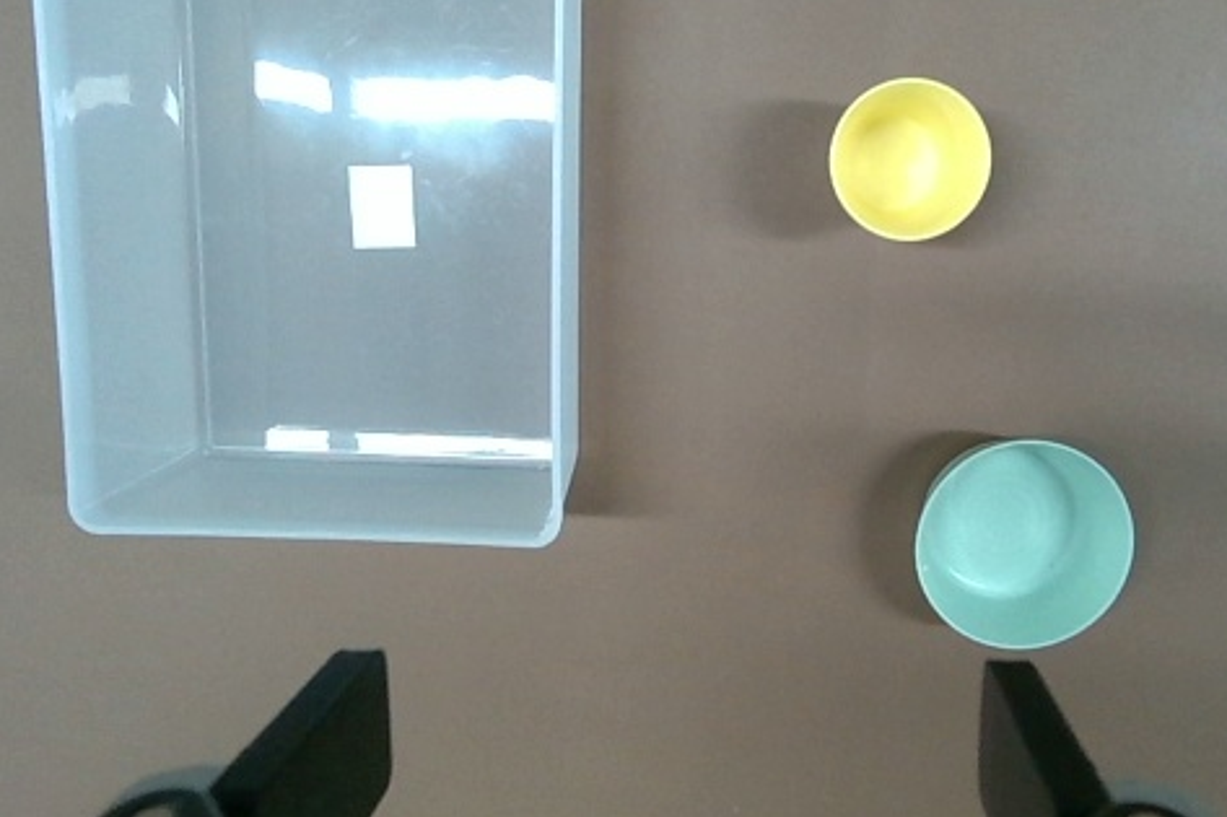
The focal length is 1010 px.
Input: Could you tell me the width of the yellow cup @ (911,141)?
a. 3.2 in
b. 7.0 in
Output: a
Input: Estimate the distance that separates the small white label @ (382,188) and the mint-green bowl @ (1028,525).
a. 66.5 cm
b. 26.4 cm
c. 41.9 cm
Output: c
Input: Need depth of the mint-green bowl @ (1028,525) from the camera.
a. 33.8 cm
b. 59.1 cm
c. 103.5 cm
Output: b
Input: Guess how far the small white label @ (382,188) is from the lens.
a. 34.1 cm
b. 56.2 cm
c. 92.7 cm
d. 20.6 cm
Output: b
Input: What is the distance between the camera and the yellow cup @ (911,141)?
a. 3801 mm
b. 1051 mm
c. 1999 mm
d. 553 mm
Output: d
